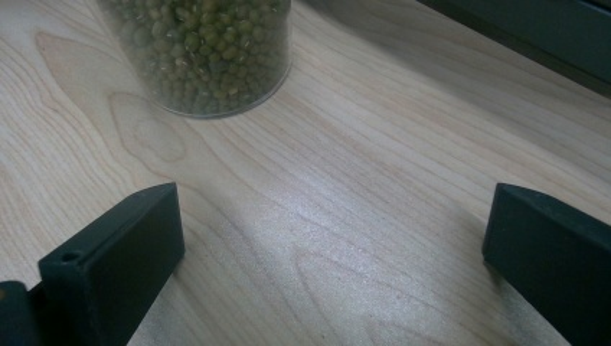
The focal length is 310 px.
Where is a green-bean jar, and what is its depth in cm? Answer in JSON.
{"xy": [205, 46], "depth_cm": 8.9}
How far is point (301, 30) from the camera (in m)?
0.133
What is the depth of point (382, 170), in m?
0.102
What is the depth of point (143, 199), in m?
0.070
